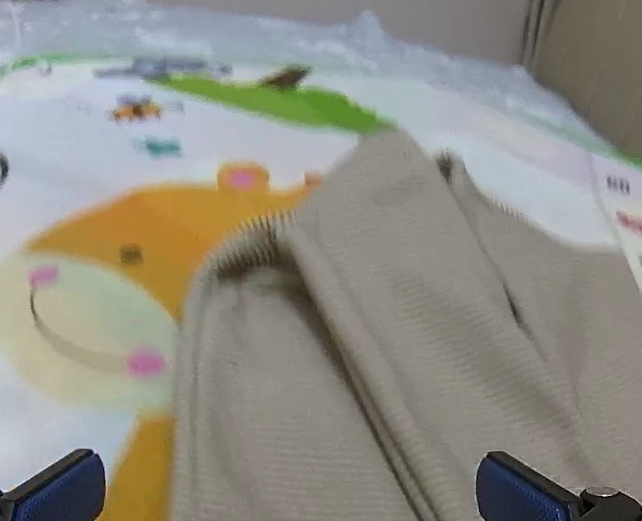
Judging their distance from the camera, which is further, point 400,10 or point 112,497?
point 400,10

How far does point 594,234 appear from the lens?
0.490 m

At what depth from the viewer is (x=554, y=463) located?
227 mm

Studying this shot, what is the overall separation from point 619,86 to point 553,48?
373 mm

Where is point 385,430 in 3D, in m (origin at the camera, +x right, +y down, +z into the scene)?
(0.027, 0.068, 0.229)

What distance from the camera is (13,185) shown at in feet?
1.227

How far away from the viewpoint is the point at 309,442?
0.739 feet

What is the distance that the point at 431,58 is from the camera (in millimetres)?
1112

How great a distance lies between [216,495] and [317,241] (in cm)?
15.6

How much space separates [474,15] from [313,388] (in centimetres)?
211.5

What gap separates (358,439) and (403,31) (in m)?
2.095

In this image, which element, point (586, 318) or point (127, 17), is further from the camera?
point (127, 17)

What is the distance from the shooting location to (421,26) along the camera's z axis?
206.5 cm

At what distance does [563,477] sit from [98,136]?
432 millimetres

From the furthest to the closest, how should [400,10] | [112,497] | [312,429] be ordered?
[400,10], [312,429], [112,497]

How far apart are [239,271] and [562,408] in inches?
6.92

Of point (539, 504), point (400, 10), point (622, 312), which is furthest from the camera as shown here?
point (400, 10)

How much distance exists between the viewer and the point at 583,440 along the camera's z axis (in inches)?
9.28

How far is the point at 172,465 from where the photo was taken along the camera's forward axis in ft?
0.687

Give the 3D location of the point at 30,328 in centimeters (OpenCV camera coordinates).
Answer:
(-14.1, 3.1, 25.7)

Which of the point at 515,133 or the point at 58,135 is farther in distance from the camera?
the point at 515,133

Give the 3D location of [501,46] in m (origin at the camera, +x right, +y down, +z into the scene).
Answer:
(0.693, -0.830, 2.061)

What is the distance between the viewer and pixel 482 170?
561 mm
